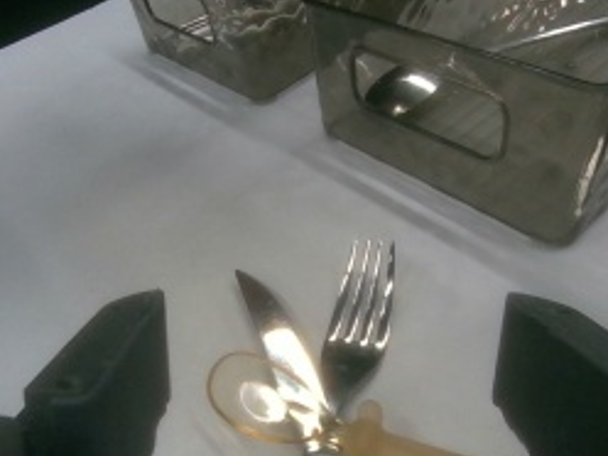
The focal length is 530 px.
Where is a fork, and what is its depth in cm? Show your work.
Location: (359, 327)
Opposite edges: (333, 319), (389, 335)
Size in the image = √((389 − 333)² + (335 − 319)²) = 58 px
Actual size ≈ 2.4 cm
Depth = focal length × actual size ÷ size in the image = 530 × 2.4 ÷ 58 = 21.9 cm
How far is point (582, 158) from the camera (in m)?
0.192
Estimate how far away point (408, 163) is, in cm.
26.4
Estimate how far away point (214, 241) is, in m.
0.266
